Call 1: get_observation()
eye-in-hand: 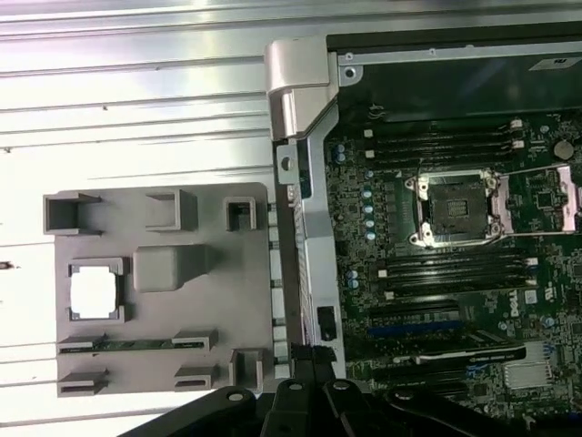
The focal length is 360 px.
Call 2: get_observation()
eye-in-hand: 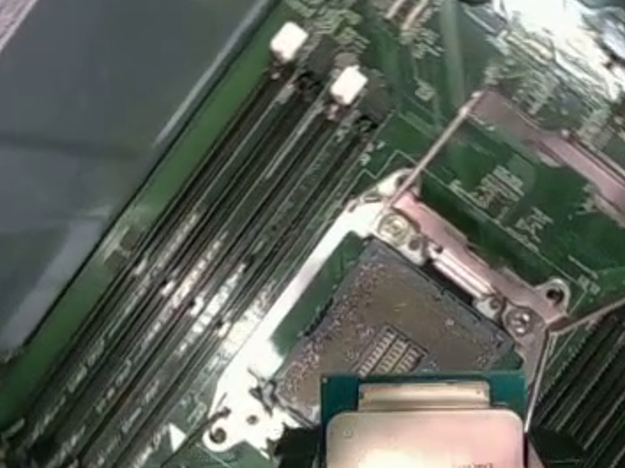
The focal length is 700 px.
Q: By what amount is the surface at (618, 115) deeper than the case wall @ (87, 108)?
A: 4.9 cm.
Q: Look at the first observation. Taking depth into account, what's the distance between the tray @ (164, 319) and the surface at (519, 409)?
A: Roughly 37.2 cm.
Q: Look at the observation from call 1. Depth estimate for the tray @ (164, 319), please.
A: 36.6 cm or so.
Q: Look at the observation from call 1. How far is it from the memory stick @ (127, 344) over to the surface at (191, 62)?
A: Estimated: 30.0 cm.
